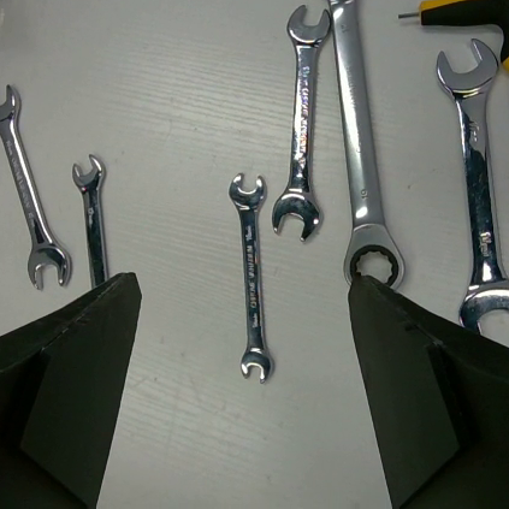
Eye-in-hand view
<question>Toward which side of the frame must the hex key located at (486,10) be moved to get to the small open-end wrench located at (254,306)? Say left or right.</question>
<answer>left</answer>
<question>Someone wants to drag the big wrench located at (480,197) to the mid-size wrench located at (300,112). Do they drag it right or left in the picture?</question>
<answer>left</answer>
<question>In the direction the gripper is pointing, would moving 10 centimeters take the fingertips beyond the hex key located at (486,10)?</question>
<answer>no</answer>
<question>The big wrench located at (480,197) doesn't move. Which direction in the frame, up or down, does the ratchet wrench located at (354,112) have to travel to reach it?</question>
<answer>down</answer>
<question>What direction should the gripper shift laterally to get farther from the ratchet wrench located at (354,112)?</question>
<answer>left</answer>
